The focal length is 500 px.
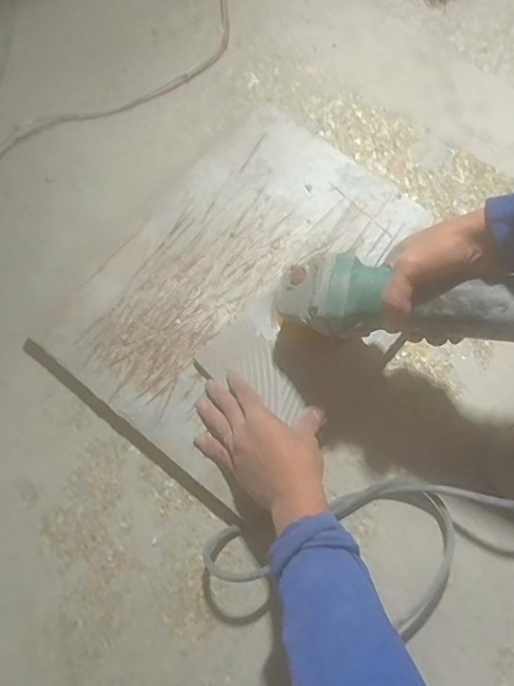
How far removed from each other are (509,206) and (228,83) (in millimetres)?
486

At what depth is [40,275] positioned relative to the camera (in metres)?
0.602

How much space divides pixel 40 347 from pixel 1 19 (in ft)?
1.751

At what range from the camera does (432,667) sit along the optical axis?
48.6cm

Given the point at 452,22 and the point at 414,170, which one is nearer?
the point at 414,170

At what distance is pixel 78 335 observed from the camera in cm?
56.2

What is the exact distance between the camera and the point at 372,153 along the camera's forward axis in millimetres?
661

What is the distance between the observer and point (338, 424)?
652mm

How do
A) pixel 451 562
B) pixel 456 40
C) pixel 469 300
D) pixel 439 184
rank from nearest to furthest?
pixel 469 300 → pixel 451 562 → pixel 439 184 → pixel 456 40

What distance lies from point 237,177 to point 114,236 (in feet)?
0.557

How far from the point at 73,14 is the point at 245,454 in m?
0.701

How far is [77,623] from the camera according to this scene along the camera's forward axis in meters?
0.497

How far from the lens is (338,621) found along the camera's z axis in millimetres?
311

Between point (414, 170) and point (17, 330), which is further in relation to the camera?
point (414, 170)

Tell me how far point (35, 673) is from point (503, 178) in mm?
774

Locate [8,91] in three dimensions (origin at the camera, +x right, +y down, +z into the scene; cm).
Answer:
(-34.6, -35.0, 68.9)

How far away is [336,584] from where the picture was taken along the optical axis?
335mm

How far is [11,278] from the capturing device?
60.0cm

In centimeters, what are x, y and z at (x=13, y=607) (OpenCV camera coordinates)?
(-24.4, 26.4, 50.2)

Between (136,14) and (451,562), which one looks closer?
(451,562)

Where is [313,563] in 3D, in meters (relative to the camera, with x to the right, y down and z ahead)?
(0.040, 0.155, 0.351)

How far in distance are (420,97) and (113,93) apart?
16.80 inches

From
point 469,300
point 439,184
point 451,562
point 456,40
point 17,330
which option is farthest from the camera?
point 456,40
